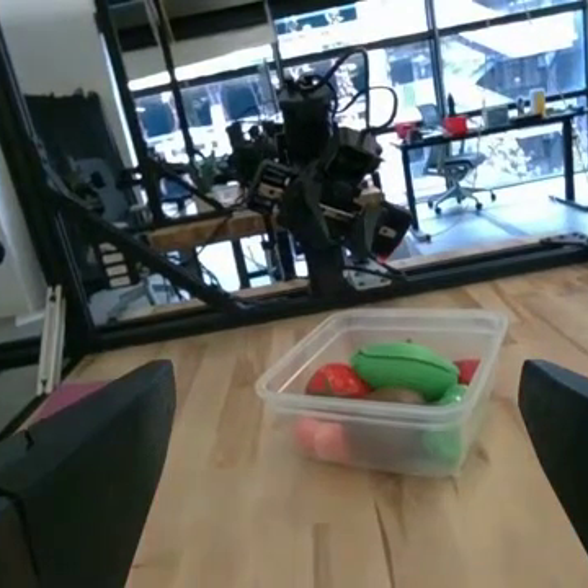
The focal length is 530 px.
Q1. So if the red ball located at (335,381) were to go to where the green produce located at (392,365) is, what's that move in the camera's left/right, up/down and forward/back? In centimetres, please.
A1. Right 5 cm, up 1 cm, back 1 cm.

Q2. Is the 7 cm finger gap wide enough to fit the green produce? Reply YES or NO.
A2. YES.

